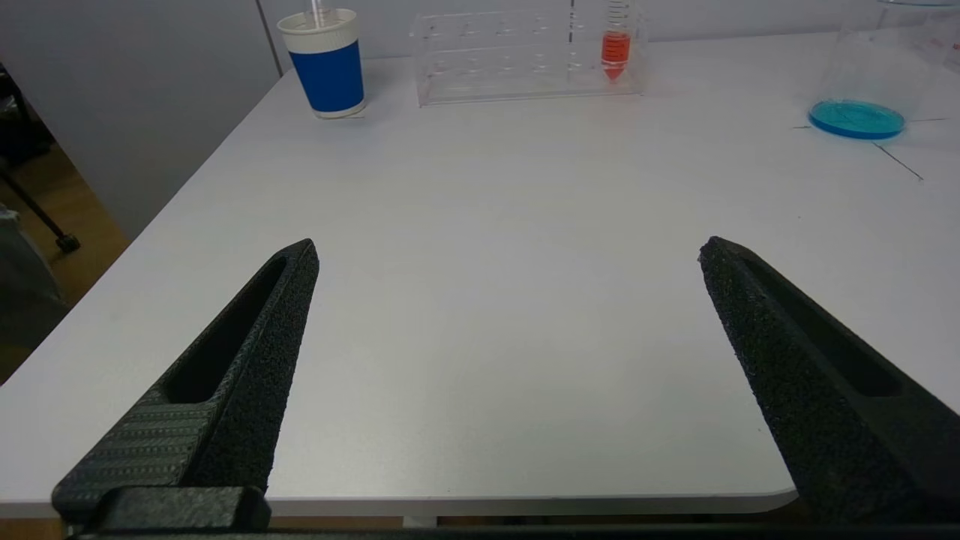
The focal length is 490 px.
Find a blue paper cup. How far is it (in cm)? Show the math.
Location: (321, 46)
Endpoints: (295, 68), (360, 61)
Size in pixels = √((360 - 295)² + (68 - 61)²) = 65 px
Actual size ≈ 6.4 cm
Distance from the camera = focal length · actual size / size in pixels = 490 · 6.4 / 65 = 48.2 cm
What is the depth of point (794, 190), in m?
0.35
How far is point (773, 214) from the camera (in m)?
0.34
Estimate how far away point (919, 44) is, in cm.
36.1
